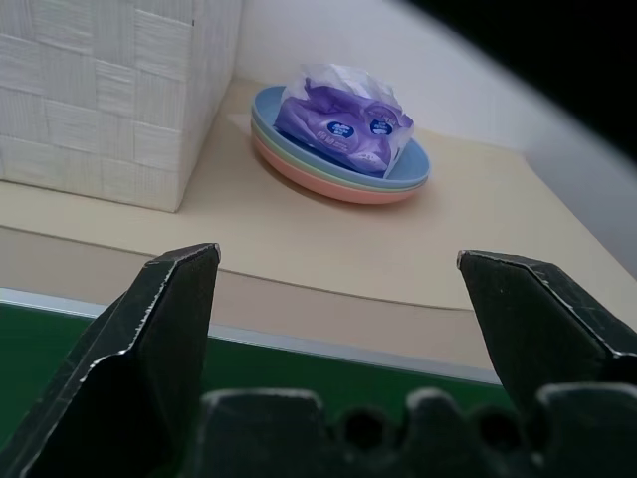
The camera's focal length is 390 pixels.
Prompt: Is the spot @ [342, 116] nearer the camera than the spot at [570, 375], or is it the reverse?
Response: The spot at [570, 375] is closer.

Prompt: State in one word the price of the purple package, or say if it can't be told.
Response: Unknown

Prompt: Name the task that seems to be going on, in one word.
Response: Manipulation

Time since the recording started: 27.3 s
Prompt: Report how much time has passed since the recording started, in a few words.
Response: 27.3 seconds

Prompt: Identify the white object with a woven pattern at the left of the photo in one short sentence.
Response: It looks like a woven basket or box.

